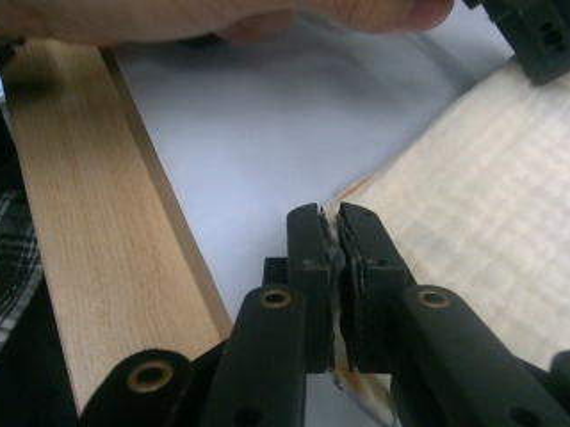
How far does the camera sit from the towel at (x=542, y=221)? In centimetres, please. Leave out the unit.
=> 9.8
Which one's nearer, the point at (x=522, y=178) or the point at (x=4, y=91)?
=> point at (x=522, y=178)
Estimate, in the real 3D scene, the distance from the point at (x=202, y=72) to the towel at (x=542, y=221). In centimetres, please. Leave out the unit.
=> 13.1
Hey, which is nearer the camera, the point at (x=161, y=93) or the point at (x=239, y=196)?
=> point at (x=239, y=196)
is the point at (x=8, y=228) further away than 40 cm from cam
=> No
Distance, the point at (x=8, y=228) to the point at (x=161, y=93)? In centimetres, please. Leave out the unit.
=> 12.0
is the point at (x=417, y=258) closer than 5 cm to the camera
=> No
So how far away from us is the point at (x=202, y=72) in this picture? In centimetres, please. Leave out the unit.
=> 15.7
